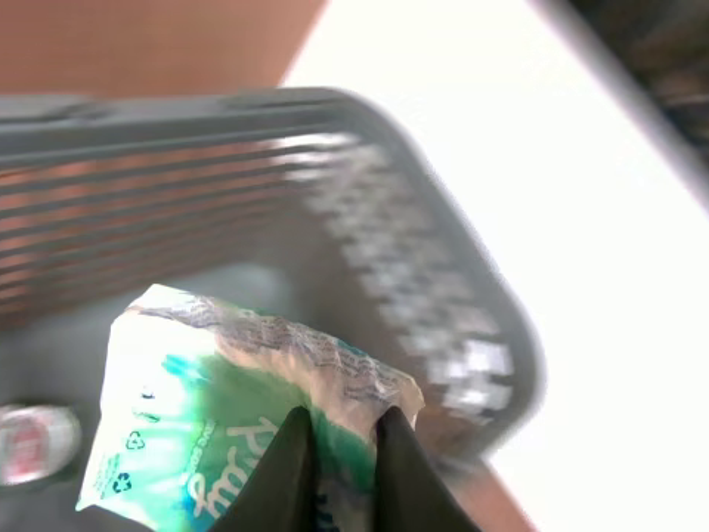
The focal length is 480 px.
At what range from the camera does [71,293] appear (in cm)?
41.1

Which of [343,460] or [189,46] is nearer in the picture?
[343,460]

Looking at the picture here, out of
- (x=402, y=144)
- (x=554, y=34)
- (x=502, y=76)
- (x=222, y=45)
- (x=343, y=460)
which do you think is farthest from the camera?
(x=222, y=45)

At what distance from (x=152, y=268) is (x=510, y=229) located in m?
0.379

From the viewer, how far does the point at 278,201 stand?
475 millimetres

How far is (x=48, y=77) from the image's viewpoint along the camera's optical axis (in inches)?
17.54

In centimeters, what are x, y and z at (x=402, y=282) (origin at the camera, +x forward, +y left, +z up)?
(45.0, -4.4, -1.6)

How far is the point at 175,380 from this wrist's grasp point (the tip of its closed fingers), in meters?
0.037

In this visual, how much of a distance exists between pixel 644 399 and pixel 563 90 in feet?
1.057

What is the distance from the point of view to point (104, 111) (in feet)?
0.900

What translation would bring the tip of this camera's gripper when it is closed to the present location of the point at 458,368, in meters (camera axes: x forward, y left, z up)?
(0.322, -0.094, -0.055)

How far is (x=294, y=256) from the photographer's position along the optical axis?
0.547 m

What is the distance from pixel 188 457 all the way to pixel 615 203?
461 mm

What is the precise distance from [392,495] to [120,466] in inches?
3.08

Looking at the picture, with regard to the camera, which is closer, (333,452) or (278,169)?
(333,452)

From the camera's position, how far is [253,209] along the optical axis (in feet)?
1.516

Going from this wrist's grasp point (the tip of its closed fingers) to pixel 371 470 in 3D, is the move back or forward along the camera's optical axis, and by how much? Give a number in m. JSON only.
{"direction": "back", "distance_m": 0.017}

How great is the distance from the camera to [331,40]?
2.078 ft

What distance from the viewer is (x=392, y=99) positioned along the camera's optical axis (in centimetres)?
59.4

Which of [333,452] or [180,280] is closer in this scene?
[333,452]

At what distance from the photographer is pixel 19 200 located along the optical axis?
288mm

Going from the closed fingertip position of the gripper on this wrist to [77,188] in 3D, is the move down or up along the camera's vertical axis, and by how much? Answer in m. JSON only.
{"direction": "up", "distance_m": 0.085}

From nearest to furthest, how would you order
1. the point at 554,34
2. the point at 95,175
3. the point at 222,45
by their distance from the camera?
1. the point at 95,175
2. the point at 554,34
3. the point at 222,45

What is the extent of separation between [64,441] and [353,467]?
1.284 ft

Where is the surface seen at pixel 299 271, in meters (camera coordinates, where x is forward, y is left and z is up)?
(0.551, 0.064, -0.006)

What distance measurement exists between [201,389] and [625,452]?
0.572 m

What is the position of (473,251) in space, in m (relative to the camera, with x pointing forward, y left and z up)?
(0.396, -0.097, 0.011)
